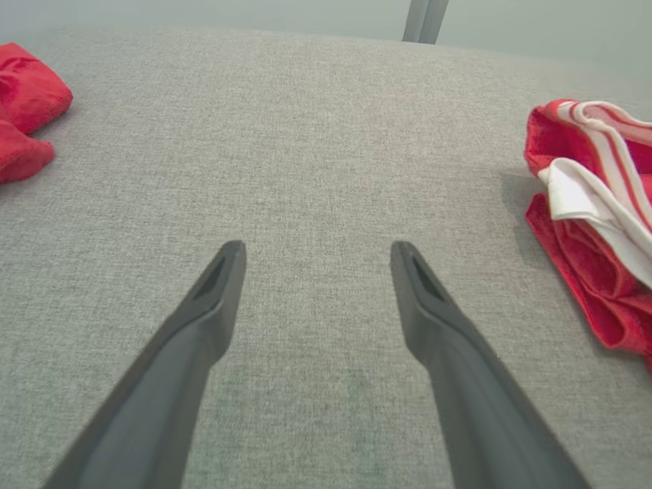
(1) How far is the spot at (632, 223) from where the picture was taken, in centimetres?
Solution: 15.1 centimetres
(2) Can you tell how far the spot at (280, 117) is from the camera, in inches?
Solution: 9.5 inches
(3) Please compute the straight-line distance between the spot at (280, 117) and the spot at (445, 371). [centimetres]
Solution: 20.6 centimetres
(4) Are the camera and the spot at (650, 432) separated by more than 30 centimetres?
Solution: no
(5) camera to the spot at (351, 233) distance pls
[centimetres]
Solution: 18.3 centimetres
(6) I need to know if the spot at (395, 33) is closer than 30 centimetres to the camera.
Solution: no
